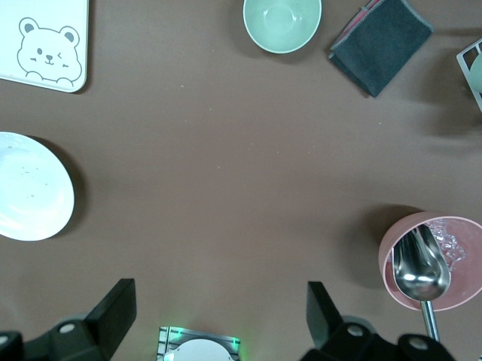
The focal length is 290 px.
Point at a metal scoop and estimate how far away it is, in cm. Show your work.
Pixel: (420, 268)
Opposite edges: (405, 295), (450, 273)
Size in pixels = √((450 - 405)² + (295 - 273)²) = 50 px
Real size ≈ 9.0 cm
Distance = focal length · real size / size in pixels = 290 · 9.0 / 50 = 52.2 cm
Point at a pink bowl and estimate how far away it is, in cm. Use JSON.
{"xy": [465, 285], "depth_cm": 56.6}
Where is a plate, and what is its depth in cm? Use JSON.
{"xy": [35, 183], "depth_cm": 58.9}
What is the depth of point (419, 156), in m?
0.560
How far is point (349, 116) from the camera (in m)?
0.543
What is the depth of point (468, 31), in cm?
49.7
